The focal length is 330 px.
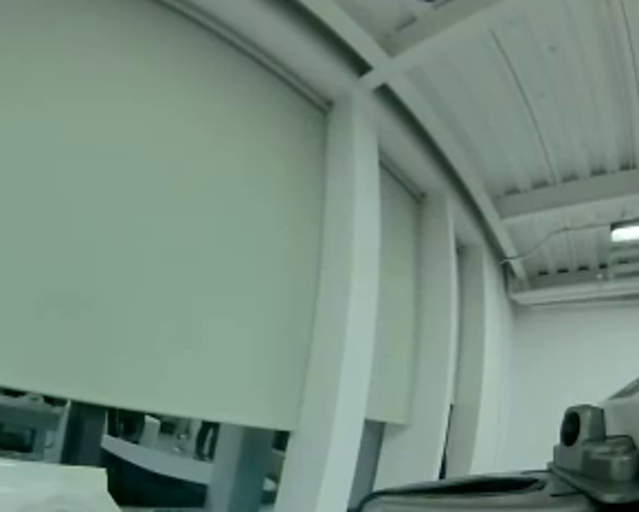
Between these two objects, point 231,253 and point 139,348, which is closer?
point 139,348

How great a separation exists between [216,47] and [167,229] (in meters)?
0.90

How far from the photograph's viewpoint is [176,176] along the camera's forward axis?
101.6cm

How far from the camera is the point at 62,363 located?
1.977 feet

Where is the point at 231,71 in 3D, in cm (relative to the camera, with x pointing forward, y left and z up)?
(136.7, 30.3, 78.3)

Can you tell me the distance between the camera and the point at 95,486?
42.6 cm

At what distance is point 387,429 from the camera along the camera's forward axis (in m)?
1.99

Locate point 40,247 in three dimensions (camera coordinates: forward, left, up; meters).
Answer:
(0.636, 0.659, 0.064)

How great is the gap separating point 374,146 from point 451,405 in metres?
2.05

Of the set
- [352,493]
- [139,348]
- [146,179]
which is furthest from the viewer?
[352,493]

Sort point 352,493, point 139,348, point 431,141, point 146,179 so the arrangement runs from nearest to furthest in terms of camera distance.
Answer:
point 139,348 < point 146,179 < point 352,493 < point 431,141

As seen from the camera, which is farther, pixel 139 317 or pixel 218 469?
pixel 218 469

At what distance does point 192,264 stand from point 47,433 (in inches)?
35.82

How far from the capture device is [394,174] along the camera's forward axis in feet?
7.62

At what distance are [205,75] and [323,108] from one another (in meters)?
0.72

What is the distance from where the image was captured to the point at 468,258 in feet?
10.36

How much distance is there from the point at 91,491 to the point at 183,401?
43.1 cm

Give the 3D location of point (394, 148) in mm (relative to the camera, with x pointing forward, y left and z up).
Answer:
(2180, -460, 641)

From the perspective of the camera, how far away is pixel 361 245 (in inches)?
58.39

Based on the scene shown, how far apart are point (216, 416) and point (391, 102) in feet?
6.38

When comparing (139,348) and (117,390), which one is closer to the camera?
(117,390)

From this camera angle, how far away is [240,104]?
134.4cm

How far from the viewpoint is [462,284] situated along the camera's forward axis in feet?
10.12
